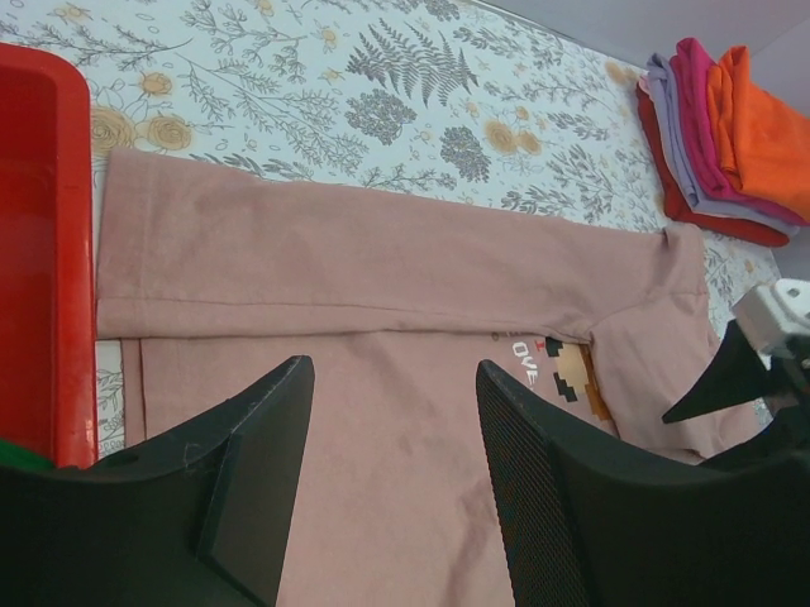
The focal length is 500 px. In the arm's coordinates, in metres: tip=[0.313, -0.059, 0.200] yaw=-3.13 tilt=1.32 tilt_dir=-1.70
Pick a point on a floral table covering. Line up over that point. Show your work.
Floral table covering: pixel (451, 100)
Where the gripper would land: (247, 443)
Offset right in the image ≈ 0.155 m
Offset up in the image ≈ 0.338 m
Image right, in the arm's axes = (cos(yaw), sin(yaw)) = (cos(-3.13), sin(-3.13)) = (-1.000, -0.012)
Image up, in the arm's axes = (-sin(yaw), cos(yaw)) = (0.012, -1.000)
Move = offset right × image right + offset up × image up = 0.155 × (-1.000, -0.012) + 0.338 × (0.012, -1.000) = (-0.151, -0.340) m
New position = tip + move = (0.313, -0.059) + (-0.151, -0.340) = (0.162, -0.399) m
Distance to move = √((-0.151)² + (-0.340)²) = 0.372 m
Lined up already (within 0.02 m)? 0.372 ≥ 0.02, so no
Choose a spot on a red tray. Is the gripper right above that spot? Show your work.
Red tray: pixel (41, 220)
Where the gripper would land: (247, 443)
Offset right in the image ≈ -0.131 m
Offset up in the image ≈ 0.111 m
Image right, in the arm's axes = (cos(yaw), sin(yaw)) = (cos(-3.13), sin(-3.13)) = (-1.000, -0.012)
Image up, in the arm's axes = (-sin(yaw), cos(yaw)) = (0.012, -1.000)
Move = offset right × image right + offset up × image up = -0.131 × (-1.000, -0.012) + 0.111 × (0.012, -1.000) = (0.132, -0.109) m
New position = tip + move = (0.313, -0.059) + (0.132, -0.109) = (0.445, -0.168) m
Distance to move = √(0.132² + (-0.109)²) = 0.171 m
Lined up (within 0.02 m)? 0.171 ≥ 0.02, so no
